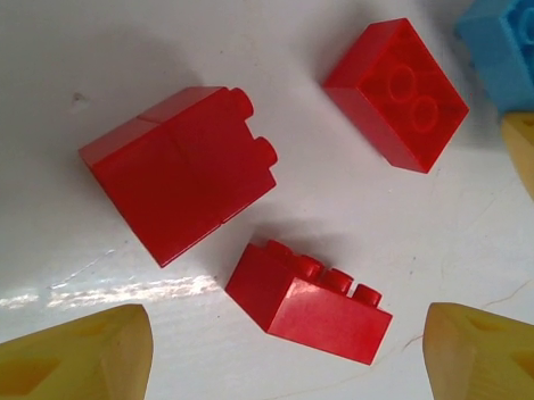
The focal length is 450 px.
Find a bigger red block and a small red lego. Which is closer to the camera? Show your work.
Bigger red block: at (179, 171), depth ≈ 11.0 cm
Small red lego: at (307, 300), depth ≈ 13.6 cm
Comparison: 11.0 < 13.6
Answer: bigger red block
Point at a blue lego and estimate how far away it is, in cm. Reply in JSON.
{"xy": [520, 36], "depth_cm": 16.4}
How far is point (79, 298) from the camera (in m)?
0.134
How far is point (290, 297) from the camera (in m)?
0.133
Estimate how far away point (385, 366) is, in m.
0.204
